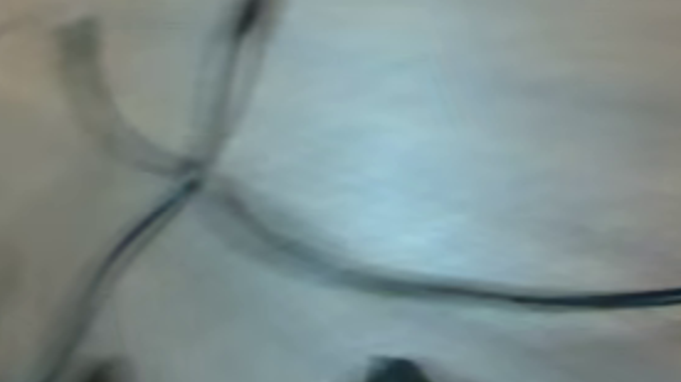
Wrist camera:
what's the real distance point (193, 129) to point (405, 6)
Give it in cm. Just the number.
9.7

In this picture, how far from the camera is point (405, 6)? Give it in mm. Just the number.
264

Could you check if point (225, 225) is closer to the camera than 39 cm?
Yes

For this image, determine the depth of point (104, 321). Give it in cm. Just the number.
30.2

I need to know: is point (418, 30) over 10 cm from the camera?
Yes

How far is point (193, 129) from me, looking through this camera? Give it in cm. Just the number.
30.6

